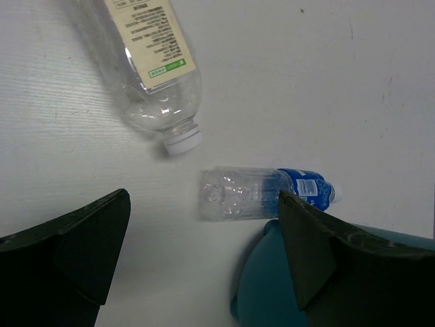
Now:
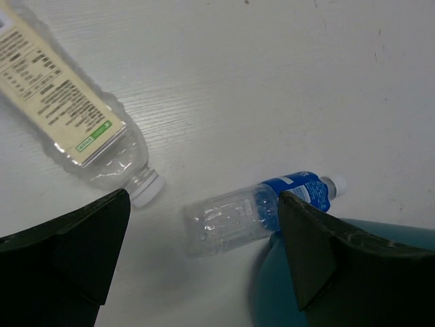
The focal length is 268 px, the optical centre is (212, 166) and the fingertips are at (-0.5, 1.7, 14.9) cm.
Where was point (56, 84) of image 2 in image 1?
[149, 6]
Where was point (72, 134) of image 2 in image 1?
[149, 58]
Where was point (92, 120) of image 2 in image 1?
[170, 52]
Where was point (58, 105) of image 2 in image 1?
[145, 26]
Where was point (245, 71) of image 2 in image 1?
[284, 69]
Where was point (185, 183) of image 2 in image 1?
[212, 149]
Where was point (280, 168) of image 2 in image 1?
[290, 163]
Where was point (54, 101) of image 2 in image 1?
[143, 21]
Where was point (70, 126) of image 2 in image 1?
[150, 50]
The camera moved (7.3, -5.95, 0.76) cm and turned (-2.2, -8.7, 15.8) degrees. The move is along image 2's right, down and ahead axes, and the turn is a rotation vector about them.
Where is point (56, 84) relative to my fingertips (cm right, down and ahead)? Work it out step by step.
In image 1: (149, 6)
Lens distortion: small
Without the rotation = (149, 6) rotated by (2.2, 8.7, -15.8) degrees = (148, 15)
Shift in x = 148 - 56 = 92 px
Pixels from centre = 148 - 212 = -64 px
Depth = (focal length * move right - pixels from centre * move ahead) / shift = (268 * 7.3 - (-64) * 0.76) / 92 = (1956.4 - (-48.64)) / 92 = 2005.04 / 92 = 21.8 cm
Right of the camera ≈ -12.9 cm
Down from the camera ≈ -6.7 cm
From the fingertips = (right, down, depth) - fingertips = (-12.9, -6.7, 21.8) - (-0.5, 1.7, 14.9) = (-12.4, -8.4, 6.9) cm
If I closed now, would that point be between the fingertips? no
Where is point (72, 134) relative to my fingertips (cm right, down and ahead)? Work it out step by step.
In image 1: (149, 58)
Lens distortion: small
Without the rotation = (149, 58) rotated by (2.2, 8.7, -15.8) degrees = (162, 65)
Shift in x = 162 - 72 = 90 px
Pixels from centre = 162 - 212 = -50 px
Depth = (focal length * move right - pixels from centre * move ahead) / shift = (268 * 7.3 - (-50) * 0.76) / 90 = (1956.4 - (-38)) / 90 = 1994.4 / 90 = 22.2 cm
Right of the camera = (x - centre x) * depth / focal length = (72 - 212) * 22.2 / 268 = -11.6 cm
Down from the camera = (y - centre y) * depth / focal length = (134 - 166) * 22.2 / 268 = -2.7 cm
From the fingertips = (right, down, depth) - fingertips = (-11.6, -2.7, 22.2) - (-0.5, 1.7, 14.9) = (-11.1, -4.4, 7.3) cm
If I closed now, would that point be between the fingertips? no
